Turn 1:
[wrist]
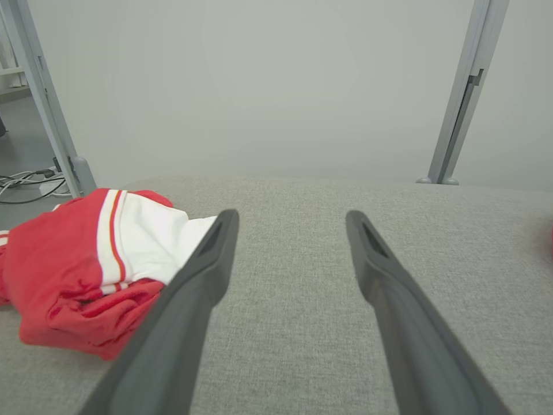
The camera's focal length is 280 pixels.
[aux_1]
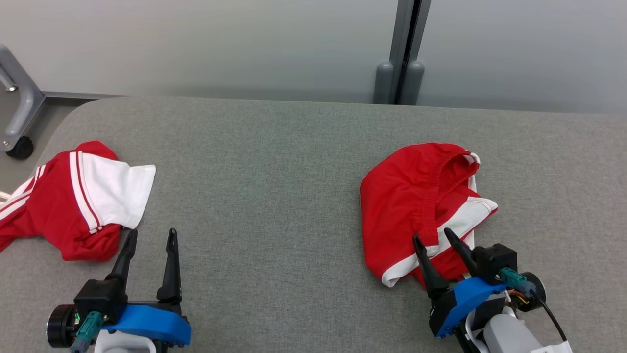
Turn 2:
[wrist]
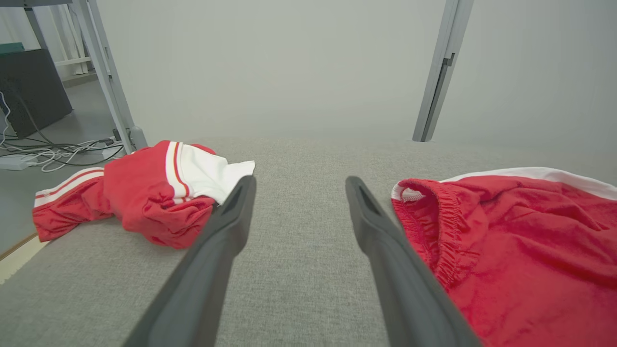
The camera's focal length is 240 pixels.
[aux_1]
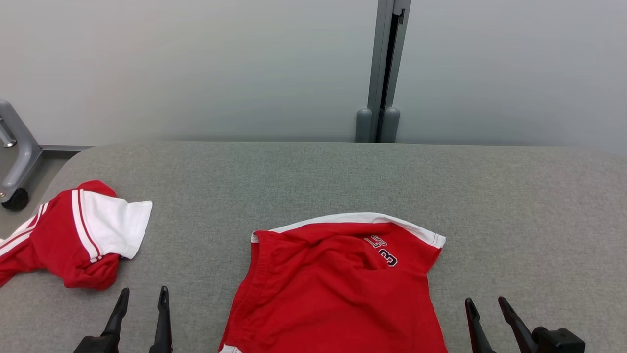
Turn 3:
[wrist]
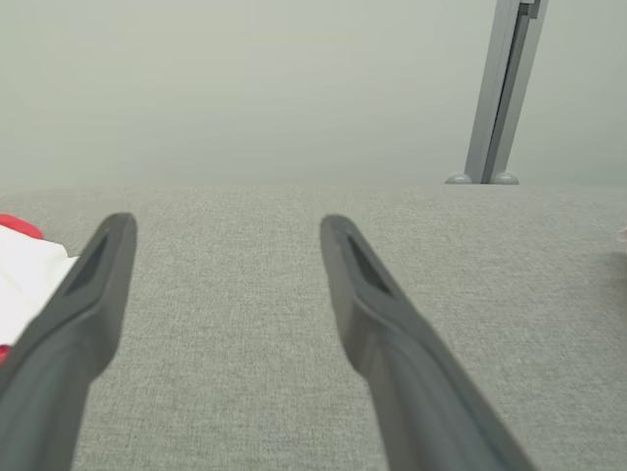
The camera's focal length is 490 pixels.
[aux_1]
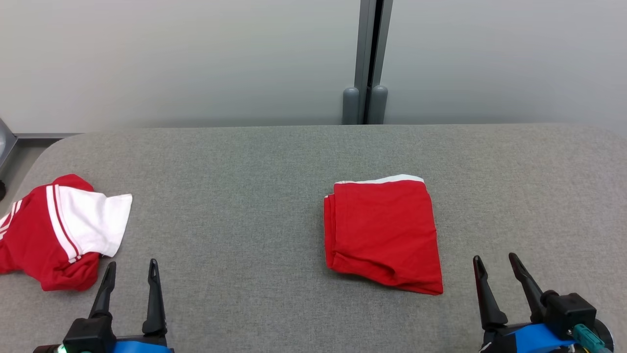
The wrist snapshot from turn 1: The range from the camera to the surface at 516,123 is 0.590 m.
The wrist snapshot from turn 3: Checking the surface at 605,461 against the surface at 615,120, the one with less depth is the surface at 605,461.
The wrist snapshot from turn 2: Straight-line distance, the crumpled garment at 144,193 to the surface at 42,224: 0.166 m.
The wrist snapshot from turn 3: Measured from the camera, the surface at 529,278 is 0.331 m away.
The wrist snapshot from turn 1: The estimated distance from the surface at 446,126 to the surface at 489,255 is 0.471 m.
